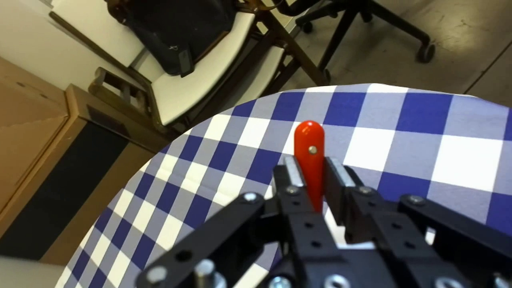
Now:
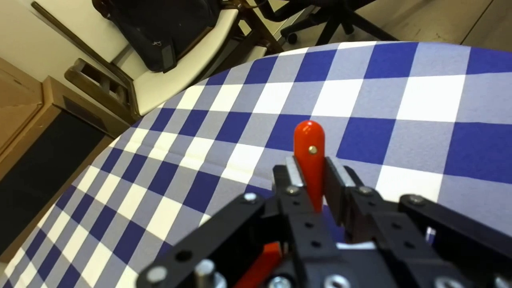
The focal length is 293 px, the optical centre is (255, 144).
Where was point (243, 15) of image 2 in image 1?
[260, 19]
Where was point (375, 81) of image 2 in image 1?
[408, 136]
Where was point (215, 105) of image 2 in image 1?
[242, 139]
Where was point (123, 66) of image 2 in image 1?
[141, 69]
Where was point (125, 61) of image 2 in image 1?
[142, 64]
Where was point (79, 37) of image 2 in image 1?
[97, 43]
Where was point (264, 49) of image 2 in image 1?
[281, 50]
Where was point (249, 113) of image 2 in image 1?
[278, 154]
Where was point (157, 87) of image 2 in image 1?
[176, 93]
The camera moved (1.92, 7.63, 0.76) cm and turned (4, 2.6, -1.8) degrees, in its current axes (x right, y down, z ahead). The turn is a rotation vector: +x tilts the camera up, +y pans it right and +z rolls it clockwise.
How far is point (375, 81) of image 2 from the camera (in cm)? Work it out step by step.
Same point in image 1: (408, 136)
Lens distortion: small
Corrected for the turn = (408, 136) rotated by (-4, -2.6, 1.8) degrees = (391, 161)
Parallax in y = 161 - 81 = 80 px
Pixels from centre = 161 - 144 = 17 px
Depth = (focal length * move down - pixels from centre * move ahead) / parallax = (293 * 7.63 - 17 * 0.76) / 80 = (2235.59 - 12.92) / 80 = 2222.67 / 80 = 27.8 cm
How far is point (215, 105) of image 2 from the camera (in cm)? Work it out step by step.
Same point in image 1: (242, 139)
Lens distortion: small
Corrected for the turn = (242, 139) rotated by (-4, -2.6, 1.8) degrees = (228, 159)
Parallax in y = 159 - 105 = 54 px
Pixels from centre = 159 - 144 = 15 px
Depth = (focal length * move down - pixels from centre * move ahead) / parallax = (293 * 7.63 - 15 * 0.76) / 54 = (2235.59 - 11.4) / 54 = 2224.19 / 54 = 41.2 cm
